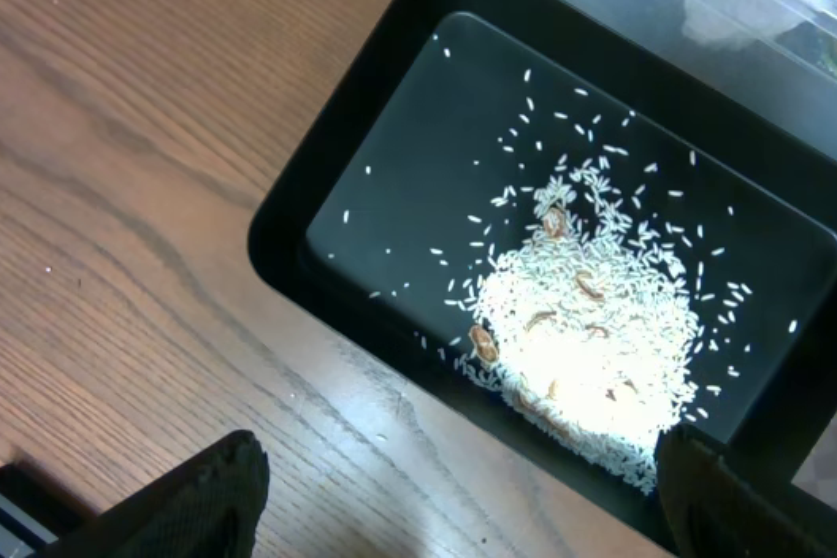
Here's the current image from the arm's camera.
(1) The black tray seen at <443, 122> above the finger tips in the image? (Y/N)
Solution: Y
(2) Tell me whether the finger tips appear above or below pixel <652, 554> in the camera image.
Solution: above
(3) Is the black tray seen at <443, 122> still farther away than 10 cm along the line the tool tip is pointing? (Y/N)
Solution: Y
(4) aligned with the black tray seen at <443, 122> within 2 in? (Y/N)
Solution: Y
